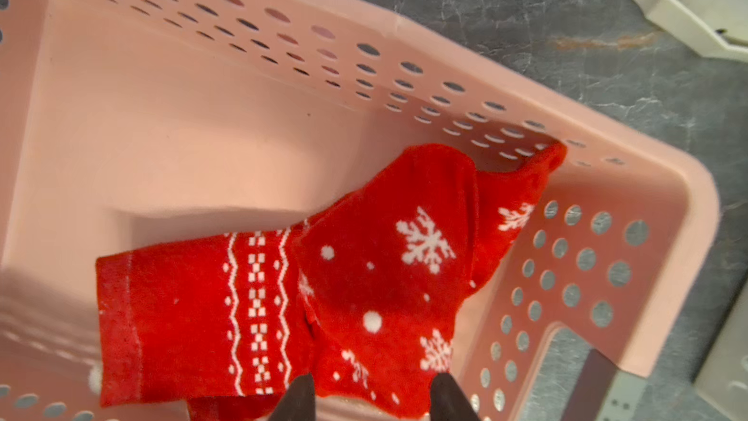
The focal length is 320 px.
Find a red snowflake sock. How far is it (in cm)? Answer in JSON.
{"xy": [350, 286], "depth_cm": 12.8}
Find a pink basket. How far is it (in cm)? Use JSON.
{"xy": [677, 246], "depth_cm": 10.0}
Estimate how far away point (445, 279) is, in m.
0.123
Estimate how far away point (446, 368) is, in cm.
12.5
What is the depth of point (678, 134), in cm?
17.8
